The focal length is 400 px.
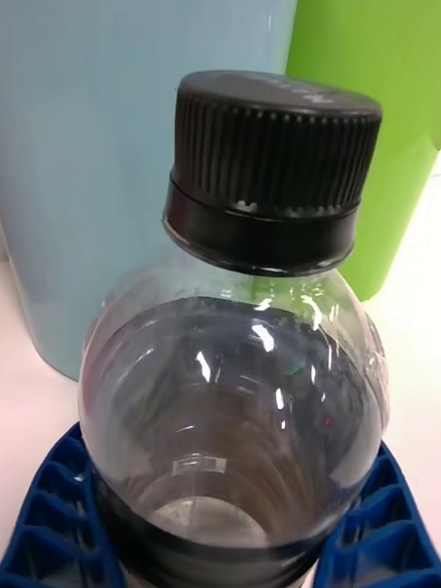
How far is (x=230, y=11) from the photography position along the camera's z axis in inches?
5.30

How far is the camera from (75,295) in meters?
0.20

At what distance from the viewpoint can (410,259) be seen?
0.40 meters

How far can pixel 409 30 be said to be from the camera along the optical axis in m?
0.20

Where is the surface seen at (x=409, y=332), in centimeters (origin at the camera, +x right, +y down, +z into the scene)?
(14.5, 3.0, 30.2)

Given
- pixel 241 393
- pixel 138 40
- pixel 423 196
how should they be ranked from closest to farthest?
pixel 241 393 < pixel 138 40 < pixel 423 196

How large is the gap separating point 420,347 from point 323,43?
0.698ft

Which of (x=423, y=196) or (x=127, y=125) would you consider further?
(x=423, y=196)

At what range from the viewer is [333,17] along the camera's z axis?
203 mm

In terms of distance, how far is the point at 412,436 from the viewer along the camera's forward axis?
0.23 m

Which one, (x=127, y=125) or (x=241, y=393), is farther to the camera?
(x=127, y=125)

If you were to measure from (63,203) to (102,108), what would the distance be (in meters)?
0.04

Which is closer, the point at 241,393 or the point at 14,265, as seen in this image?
the point at 241,393

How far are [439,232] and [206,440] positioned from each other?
18.16 inches

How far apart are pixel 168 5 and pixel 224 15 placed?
20 mm

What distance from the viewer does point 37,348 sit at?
0.25 metres

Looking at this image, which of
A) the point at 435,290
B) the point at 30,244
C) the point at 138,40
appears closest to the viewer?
the point at 138,40

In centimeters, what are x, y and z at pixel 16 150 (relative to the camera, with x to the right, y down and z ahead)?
(-8.3, -5.8, 15.8)

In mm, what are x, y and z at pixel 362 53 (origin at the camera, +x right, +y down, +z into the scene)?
(78, -131, 211)

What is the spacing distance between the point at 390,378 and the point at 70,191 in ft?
0.74

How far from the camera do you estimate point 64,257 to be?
18.4 centimetres

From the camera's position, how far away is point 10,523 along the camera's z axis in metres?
0.18

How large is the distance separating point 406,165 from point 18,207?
0.760 ft
